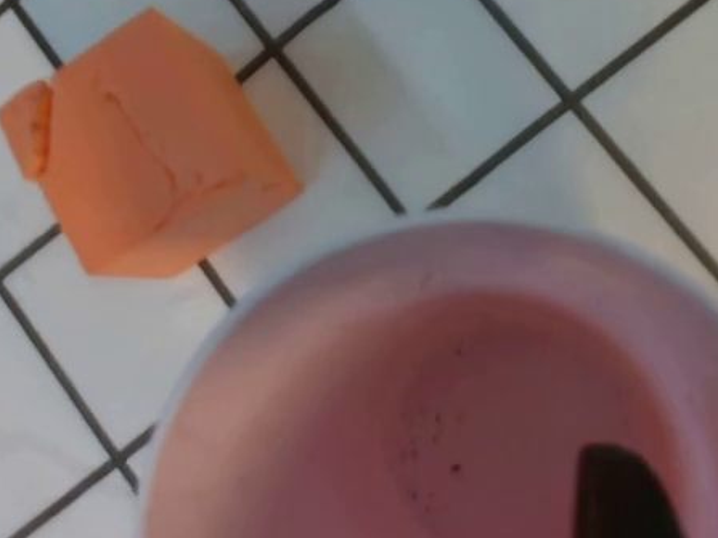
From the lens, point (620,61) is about 21 cm away.
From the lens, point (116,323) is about 23 cm away.
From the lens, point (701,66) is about 20 cm away.
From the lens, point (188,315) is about 24 cm away.
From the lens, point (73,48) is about 24 cm away.
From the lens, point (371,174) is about 22 cm away.
